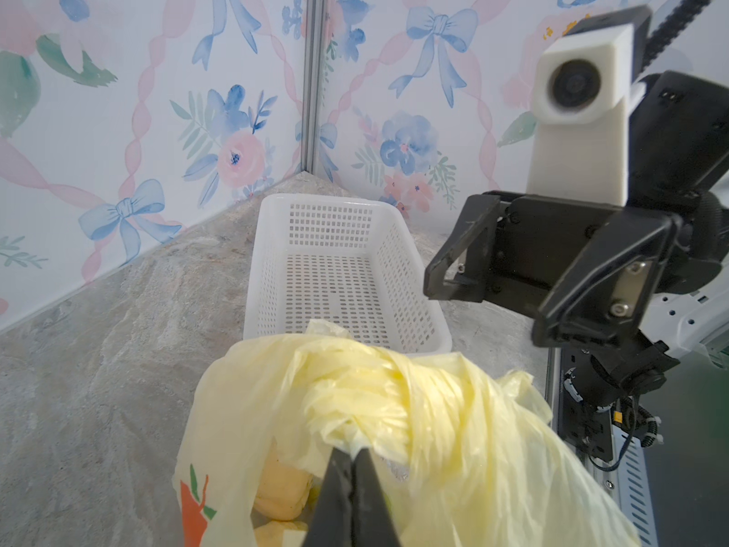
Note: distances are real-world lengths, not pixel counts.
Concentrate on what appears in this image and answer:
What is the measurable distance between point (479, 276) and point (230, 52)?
0.614m

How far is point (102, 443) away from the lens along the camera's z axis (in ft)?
1.086

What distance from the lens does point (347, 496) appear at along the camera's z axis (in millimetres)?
71

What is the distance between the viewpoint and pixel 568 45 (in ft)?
0.481

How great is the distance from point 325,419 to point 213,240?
0.582 m

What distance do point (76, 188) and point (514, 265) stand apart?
1.884 ft

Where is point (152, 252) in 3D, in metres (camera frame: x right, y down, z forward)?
(-0.384, -0.036, 0.539)

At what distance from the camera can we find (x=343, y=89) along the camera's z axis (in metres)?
0.741

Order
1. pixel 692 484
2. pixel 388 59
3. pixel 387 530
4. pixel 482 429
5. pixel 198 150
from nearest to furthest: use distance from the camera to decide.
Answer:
pixel 387 530
pixel 482 429
pixel 692 484
pixel 198 150
pixel 388 59

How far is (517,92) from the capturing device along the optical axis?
596 mm

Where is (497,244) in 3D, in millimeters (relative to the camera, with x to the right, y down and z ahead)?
(84, -17, 200)

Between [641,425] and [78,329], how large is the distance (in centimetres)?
84.7

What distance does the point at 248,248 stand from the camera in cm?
59.7

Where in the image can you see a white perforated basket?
[337, 203]

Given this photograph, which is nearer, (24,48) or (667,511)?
(24,48)

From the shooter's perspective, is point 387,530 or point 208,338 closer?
point 387,530

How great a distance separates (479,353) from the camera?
526 mm

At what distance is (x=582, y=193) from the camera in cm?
17.3
